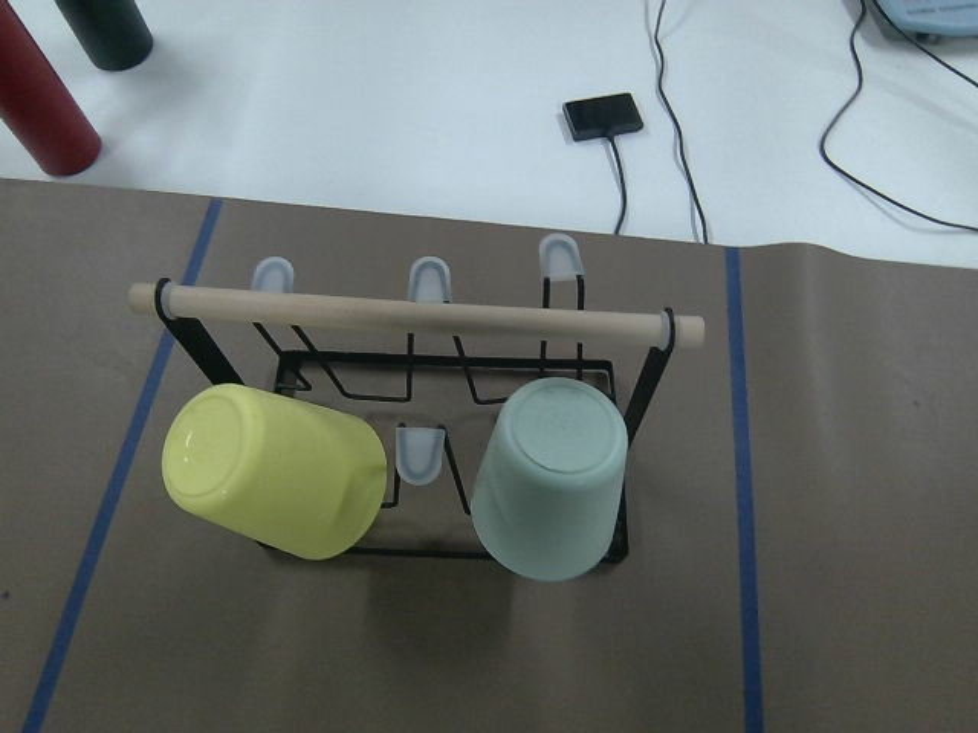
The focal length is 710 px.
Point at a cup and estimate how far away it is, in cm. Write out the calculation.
Pixel: (552, 472)
Opposite edges: (482, 465), (621, 493)
Size in pixels = sqrt((621 - 482)**2 + (493 - 465)**2) = 142 px
True size ~ 6.5 cm
Distance = focal length * true size / size in pixels = 710 * 6.5 / 142 = 32.5 cm
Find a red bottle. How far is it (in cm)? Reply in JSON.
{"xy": [38, 107], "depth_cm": 64.1}
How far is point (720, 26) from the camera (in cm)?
80.4
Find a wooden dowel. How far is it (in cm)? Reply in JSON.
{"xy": [246, 306], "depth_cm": 31.3}
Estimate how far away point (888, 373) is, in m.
0.494
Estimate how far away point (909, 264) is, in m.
0.533
